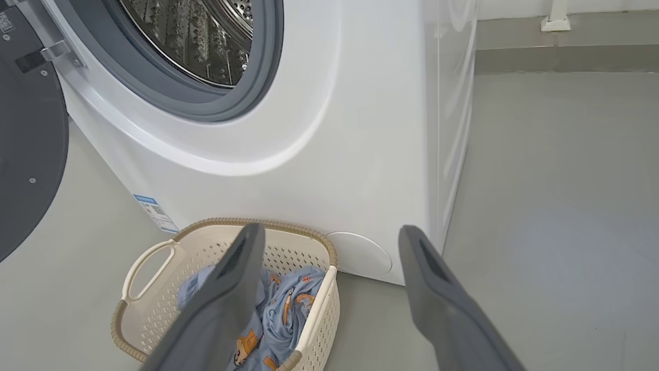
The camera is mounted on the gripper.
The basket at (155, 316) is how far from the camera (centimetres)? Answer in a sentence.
From the viewpoint of this photo, the basket at (155, 316) is 48 centimetres away.
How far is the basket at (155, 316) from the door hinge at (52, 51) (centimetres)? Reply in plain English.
Straight-line distance, the basket at (155, 316) to the door hinge at (52, 51): 39 centimetres.
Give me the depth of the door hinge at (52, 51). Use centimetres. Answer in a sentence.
From the viewpoint of this photo, the door hinge at (52, 51) is 42 centimetres away.
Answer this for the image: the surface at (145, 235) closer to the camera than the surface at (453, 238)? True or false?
false
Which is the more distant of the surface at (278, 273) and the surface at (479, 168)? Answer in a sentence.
Between the surface at (278, 273) and the surface at (479, 168), the more distant from the lens is the surface at (479, 168).
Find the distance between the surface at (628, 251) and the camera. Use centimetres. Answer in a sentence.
The surface at (628, 251) is at a depth of 49 centimetres.
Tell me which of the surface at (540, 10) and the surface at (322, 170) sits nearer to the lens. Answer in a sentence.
Of the surface at (540, 10) and the surface at (322, 170), nearest the camera position is the surface at (322, 170).
